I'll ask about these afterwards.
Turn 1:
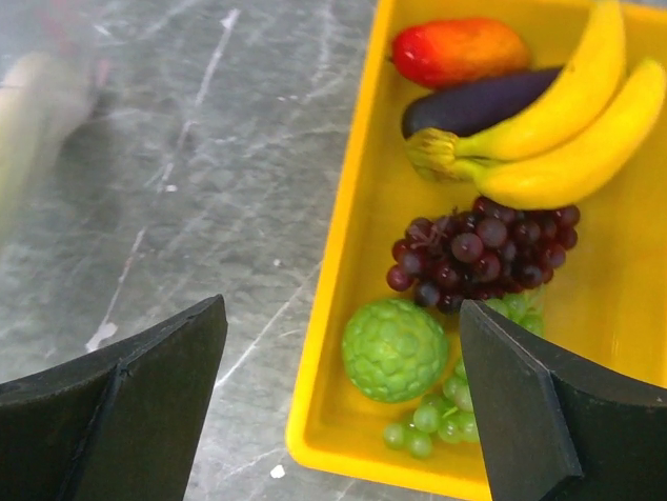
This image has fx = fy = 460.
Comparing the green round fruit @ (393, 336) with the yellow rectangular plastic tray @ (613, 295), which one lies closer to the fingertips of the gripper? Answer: green round fruit
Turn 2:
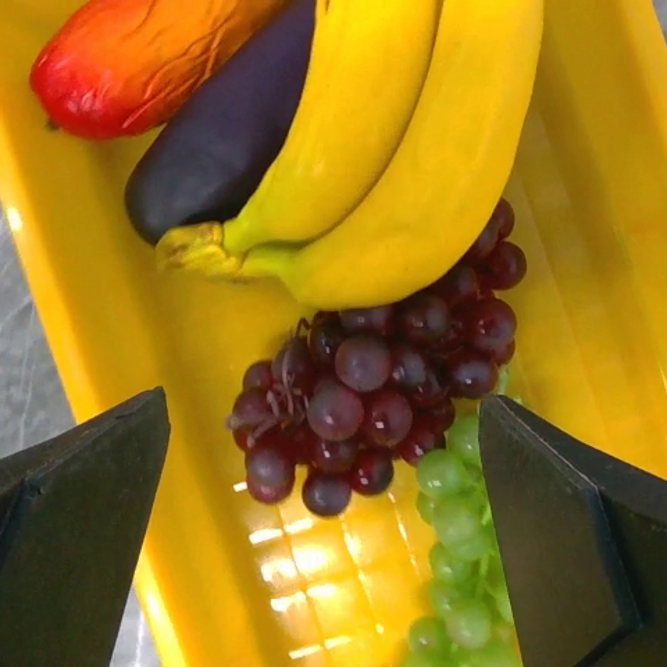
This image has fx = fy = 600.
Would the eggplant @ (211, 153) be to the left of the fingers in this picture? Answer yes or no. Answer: Yes
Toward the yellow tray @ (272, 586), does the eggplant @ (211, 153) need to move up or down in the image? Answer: down
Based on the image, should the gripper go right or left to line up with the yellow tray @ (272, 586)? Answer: left
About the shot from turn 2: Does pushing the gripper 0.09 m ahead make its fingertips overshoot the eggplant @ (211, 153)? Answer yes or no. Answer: No
